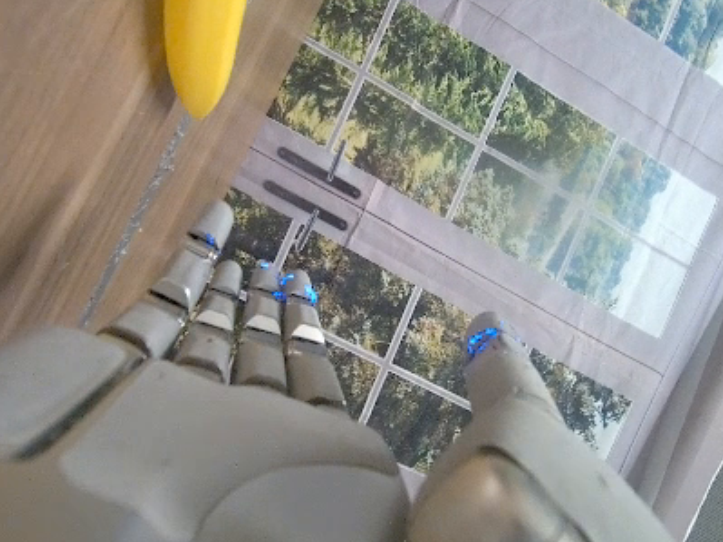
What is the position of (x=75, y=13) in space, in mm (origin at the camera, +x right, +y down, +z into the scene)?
(-101, -83, 140)

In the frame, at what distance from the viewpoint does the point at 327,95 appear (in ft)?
1.89

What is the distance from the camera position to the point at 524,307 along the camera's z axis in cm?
63.9

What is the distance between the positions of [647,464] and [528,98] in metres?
0.57

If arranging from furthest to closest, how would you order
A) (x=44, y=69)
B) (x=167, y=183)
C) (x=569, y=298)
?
(x=569, y=298)
(x=167, y=183)
(x=44, y=69)

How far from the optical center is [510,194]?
24.95 inches

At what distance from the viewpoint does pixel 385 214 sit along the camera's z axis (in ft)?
1.94

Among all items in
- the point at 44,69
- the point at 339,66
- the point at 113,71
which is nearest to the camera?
the point at 44,69

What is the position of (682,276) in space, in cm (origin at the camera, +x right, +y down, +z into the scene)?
(51.2, 1.0, 69.1)

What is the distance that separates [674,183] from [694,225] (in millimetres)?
71

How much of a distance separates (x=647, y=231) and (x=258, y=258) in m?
0.61

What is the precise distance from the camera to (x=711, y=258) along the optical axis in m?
0.70

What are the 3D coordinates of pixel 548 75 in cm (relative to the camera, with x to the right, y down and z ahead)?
(27.8, -27.0, 64.7)

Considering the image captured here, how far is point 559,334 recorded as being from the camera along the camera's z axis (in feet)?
2.13

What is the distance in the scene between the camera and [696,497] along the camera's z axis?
0.65 metres

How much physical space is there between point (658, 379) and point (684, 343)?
69 mm

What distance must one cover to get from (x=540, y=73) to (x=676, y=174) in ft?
0.89

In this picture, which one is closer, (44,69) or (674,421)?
(44,69)

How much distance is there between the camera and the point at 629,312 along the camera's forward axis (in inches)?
26.54

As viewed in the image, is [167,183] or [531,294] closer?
[167,183]

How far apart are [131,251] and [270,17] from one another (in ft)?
0.75

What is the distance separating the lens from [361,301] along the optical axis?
58.1cm
